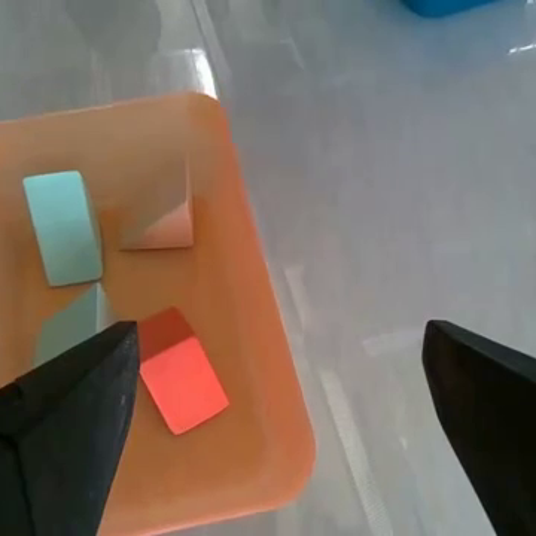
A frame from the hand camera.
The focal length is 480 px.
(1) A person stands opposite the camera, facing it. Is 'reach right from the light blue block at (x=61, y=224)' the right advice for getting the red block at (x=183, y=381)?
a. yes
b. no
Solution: b
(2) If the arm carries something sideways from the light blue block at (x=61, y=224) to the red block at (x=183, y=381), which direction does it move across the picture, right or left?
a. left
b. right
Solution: b
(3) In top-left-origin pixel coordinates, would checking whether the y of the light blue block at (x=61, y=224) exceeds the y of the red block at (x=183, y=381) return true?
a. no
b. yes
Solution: a
